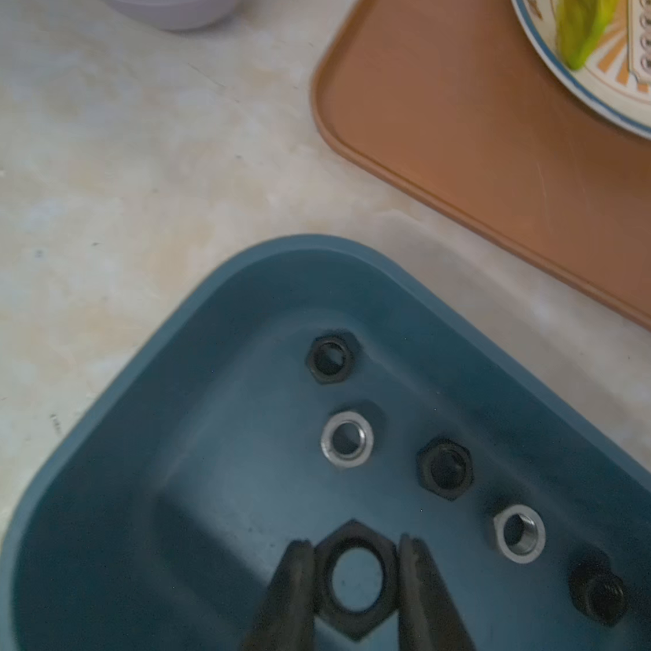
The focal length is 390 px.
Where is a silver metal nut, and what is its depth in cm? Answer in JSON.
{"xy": [520, 526], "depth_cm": 18.6}
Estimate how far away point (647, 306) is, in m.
0.211
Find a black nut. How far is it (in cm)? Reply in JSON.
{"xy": [442, 459], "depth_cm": 18.3}
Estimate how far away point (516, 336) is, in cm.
20.4
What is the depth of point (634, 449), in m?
0.201
